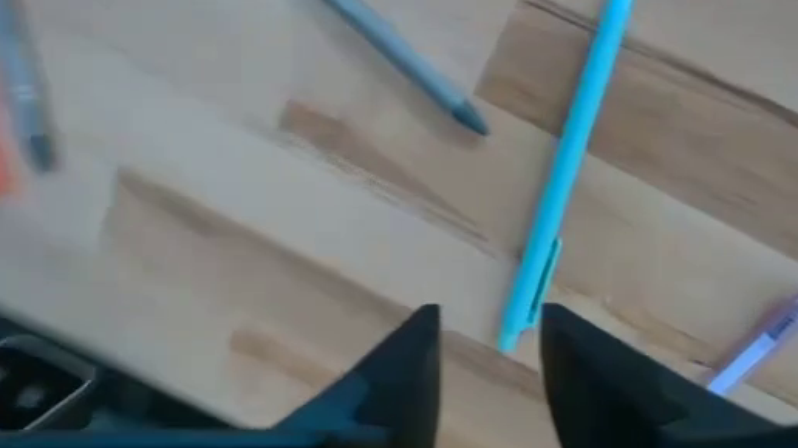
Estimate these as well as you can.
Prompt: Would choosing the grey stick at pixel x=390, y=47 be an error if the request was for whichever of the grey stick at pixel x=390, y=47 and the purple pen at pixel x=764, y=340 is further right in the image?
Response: yes

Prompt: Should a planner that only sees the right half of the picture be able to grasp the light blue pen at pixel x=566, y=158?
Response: yes

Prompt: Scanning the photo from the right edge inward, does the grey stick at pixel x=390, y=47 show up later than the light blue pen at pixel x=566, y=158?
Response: yes

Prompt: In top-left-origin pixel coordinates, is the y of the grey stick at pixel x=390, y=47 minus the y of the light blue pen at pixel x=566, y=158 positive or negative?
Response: negative

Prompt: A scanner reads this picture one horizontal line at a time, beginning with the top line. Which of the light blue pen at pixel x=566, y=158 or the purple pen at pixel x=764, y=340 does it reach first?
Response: the light blue pen

